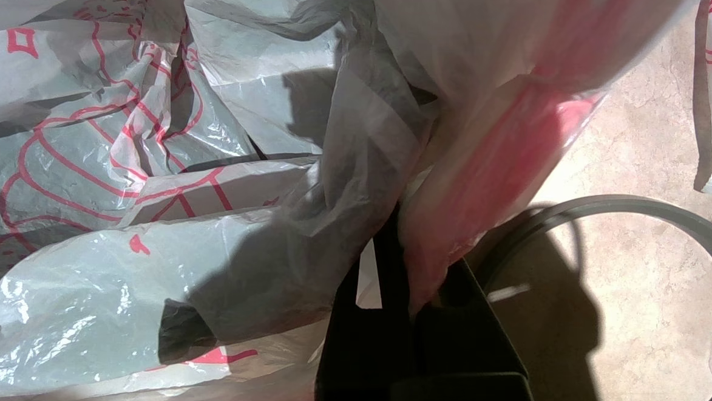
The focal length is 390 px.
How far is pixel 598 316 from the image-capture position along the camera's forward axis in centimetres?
34.7

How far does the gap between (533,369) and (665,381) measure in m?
0.117

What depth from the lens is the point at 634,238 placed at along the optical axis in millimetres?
337

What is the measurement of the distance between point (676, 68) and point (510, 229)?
0.621 ft

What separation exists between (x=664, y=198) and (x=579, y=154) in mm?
83

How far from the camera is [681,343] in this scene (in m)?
0.342

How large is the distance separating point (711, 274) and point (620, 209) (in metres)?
0.098

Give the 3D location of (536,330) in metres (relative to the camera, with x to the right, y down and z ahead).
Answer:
(0.165, 0.119, 0.354)

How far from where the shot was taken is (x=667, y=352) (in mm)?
344

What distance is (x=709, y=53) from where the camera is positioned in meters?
0.304

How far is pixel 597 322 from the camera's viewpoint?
0.347 meters

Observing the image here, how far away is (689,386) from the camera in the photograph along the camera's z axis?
1.130 ft

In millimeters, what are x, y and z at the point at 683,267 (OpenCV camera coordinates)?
(287, 59, 335)

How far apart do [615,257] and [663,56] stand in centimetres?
17.3

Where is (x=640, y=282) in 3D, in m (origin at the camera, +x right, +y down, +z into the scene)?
(0.252, 0.072, 0.340)

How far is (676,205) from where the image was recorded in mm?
331

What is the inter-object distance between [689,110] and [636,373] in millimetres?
236

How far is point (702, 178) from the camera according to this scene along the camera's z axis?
322 mm
